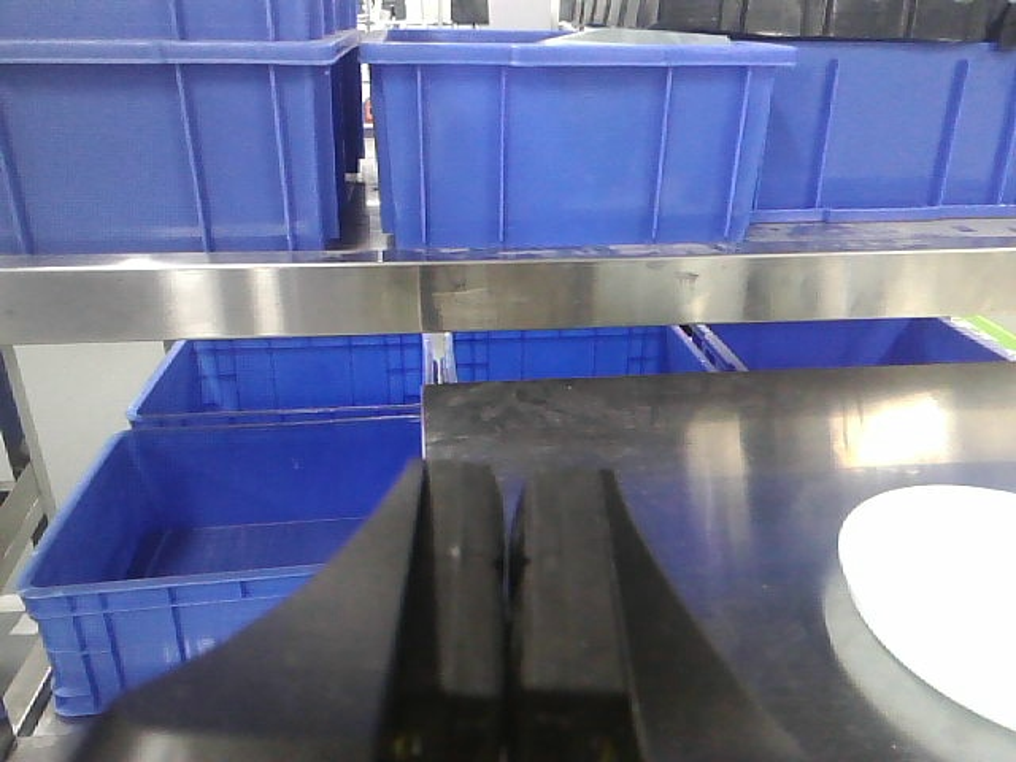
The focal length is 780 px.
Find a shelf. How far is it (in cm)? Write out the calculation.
Position in the image: (556, 292)
Edge pixels: (507, 259), (508, 329)
Size in pixels = sqrt((508 - 507)^2 + (329 - 259)^2) = 70 px
Actual size ≈ 5.9 cm
Depth = focal length * actual size / size in pixels = 780 * 5.9 / 70 = 65.7 cm
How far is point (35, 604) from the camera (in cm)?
79.2
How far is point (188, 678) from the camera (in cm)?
6.3
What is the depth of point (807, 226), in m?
0.752
